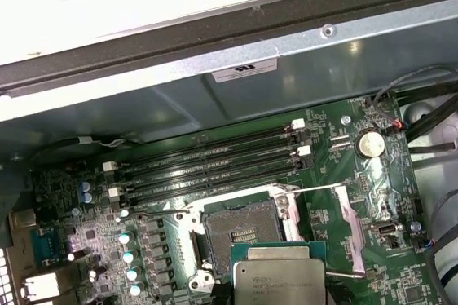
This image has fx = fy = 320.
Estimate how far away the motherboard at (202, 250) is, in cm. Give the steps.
True span ≈ 28.0 cm
Opposite edges: (78, 276), (422, 206)
Span in the image = sqrt((422 - 78)^2 + (276 - 206)^2) = 351 px
Depth = focal length * true span / span in the image = 320 * 28.0 / 351 = 25.5 cm
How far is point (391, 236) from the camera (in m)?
0.251
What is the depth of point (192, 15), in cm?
28.1
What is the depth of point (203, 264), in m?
0.256
